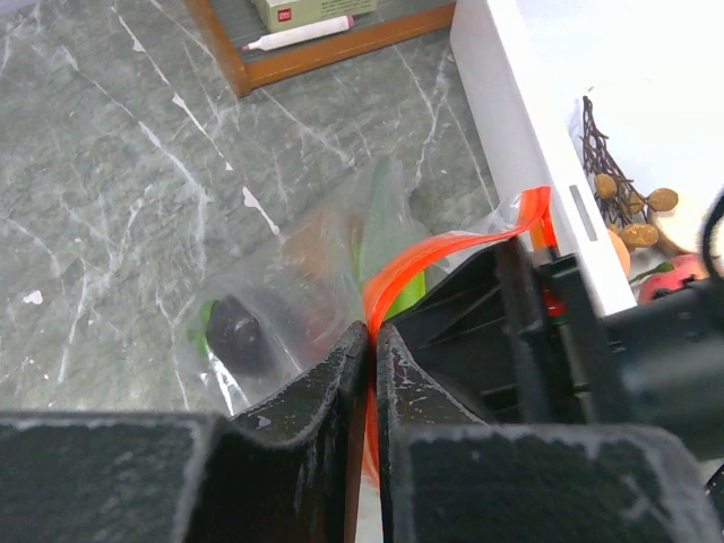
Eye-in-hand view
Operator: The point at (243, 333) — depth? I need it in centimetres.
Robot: 38.2 centimetres
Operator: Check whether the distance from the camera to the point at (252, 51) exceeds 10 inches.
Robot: yes
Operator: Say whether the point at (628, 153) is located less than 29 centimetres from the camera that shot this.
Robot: no
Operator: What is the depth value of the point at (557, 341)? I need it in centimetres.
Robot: 16.5 centimetres
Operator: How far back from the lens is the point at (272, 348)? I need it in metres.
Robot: 0.382 metres
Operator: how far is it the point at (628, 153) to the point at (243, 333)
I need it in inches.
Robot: 16.4 inches
